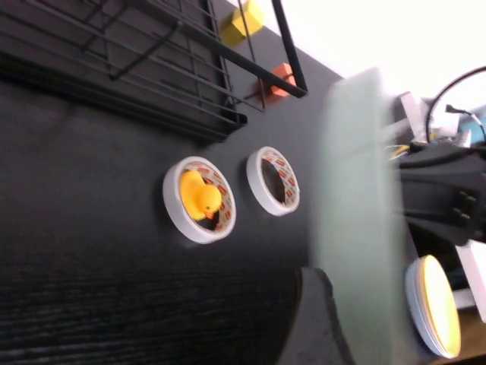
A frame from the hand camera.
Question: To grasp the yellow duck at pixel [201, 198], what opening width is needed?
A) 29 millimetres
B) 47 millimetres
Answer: B

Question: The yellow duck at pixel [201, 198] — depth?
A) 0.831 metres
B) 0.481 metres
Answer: B

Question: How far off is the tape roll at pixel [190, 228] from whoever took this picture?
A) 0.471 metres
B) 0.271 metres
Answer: A

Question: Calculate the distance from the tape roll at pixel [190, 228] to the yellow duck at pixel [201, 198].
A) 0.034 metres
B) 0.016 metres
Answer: A

